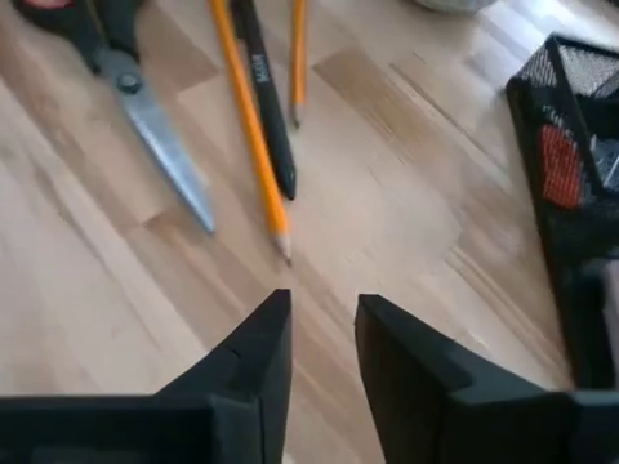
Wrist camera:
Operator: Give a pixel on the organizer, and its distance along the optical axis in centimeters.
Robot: (x=591, y=168), 19.9 centimetres
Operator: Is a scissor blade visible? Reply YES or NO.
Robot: YES
